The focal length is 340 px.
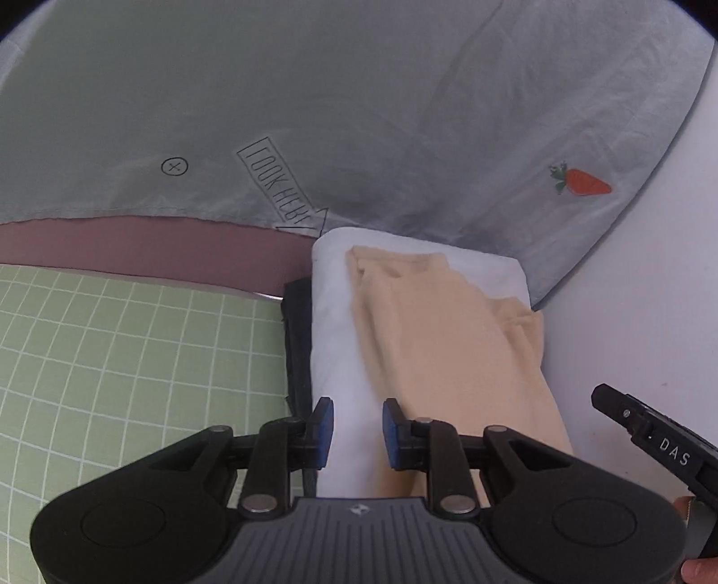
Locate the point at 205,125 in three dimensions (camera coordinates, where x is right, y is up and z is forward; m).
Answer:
(-0.137, 0.180, 0.238)

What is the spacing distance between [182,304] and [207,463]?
13.04 inches

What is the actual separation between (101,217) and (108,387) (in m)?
0.189

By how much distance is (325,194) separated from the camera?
1.065ft

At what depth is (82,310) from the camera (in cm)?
28.9

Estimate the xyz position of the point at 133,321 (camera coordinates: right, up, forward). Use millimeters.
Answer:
(-251, 6, 312)

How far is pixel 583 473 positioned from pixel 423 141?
0.979 feet

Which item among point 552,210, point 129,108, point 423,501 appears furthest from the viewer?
point 552,210

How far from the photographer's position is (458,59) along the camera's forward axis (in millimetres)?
203

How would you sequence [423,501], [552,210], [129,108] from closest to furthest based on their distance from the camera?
[423,501]
[129,108]
[552,210]

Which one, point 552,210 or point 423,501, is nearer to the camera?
point 423,501

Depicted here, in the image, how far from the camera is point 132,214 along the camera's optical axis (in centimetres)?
29.0

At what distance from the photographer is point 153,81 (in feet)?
0.607

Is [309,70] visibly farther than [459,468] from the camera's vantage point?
Yes

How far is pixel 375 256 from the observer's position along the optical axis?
11.53 inches

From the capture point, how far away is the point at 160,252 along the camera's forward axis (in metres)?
0.328

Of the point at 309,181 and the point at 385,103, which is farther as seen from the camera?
the point at 309,181

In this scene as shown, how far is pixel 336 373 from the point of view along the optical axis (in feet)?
0.755

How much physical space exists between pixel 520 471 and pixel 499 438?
2.1 cm

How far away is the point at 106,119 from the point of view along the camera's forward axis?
0.646ft

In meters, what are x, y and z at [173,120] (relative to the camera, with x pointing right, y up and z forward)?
(-0.166, 0.185, 0.225)

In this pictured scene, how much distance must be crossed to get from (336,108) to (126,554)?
308mm

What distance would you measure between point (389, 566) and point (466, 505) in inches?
0.86
